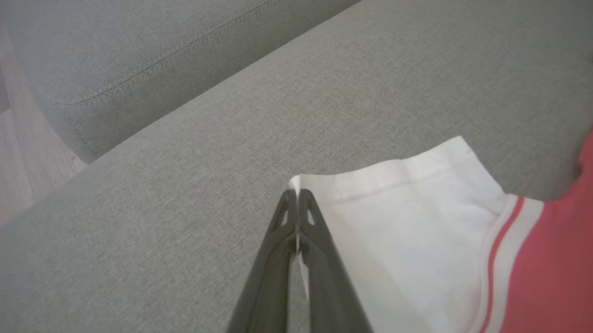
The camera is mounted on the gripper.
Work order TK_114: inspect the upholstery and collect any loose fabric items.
Input: What is the depth value of the spot at pixel [91, 176]?
Output: roughly 163 mm
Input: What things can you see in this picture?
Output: I can see grey upholstered furniture, a white and red piece of fabric, dark gripper fingers and a bit of floor.
Input: how far away is the grey backrest at [139, 56] from the camera in this shot
Output: roughly 254 mm
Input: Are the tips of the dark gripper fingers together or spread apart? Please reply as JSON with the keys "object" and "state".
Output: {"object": "gripper fingers", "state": "together"}
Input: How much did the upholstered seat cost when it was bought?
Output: Can't tell from the photo.
Input: Estimate the camera's range to the spot at pixel [384, 167].
Output: roughly 145 mm
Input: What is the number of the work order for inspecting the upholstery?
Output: The work order number is TK_114.
